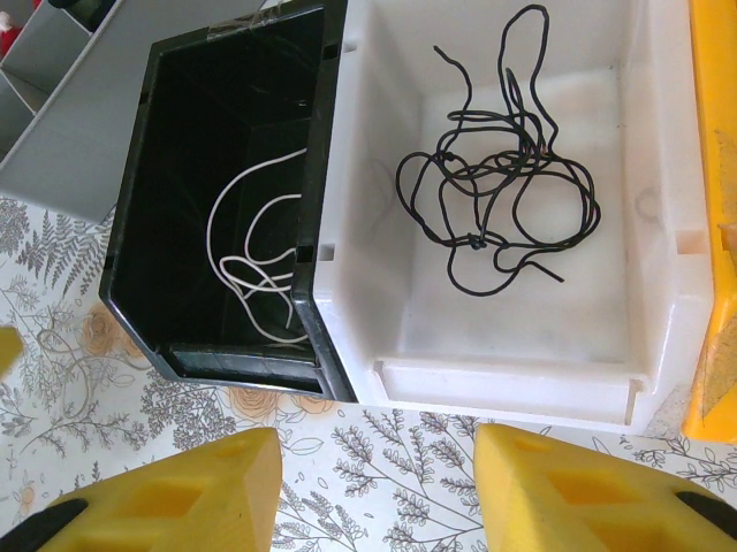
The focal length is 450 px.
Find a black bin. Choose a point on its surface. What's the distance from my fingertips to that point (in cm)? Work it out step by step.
Where the fingertips would meet: at (377, 446), depth: about 9.3 cm
Black bin: at (238, 92), depth: about 26.2 cm
Forward = object depth - fingertip depth = 26.2 - 9.3 = 16.9 cm
Right of the fingertips: about -7.9 cm
Down from the fingertips: about -14.3 cm
Distance = sqrt(forward^2 + right^2 + down^2) = sqrt(16.9^2 + (-7.9)^2 + (-14.3)^2) = 23.5 cm
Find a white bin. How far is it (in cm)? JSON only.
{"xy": [590, 351], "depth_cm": 19.4}
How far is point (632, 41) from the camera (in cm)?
17.6
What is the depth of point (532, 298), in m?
0.21
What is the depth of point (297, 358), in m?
0.20
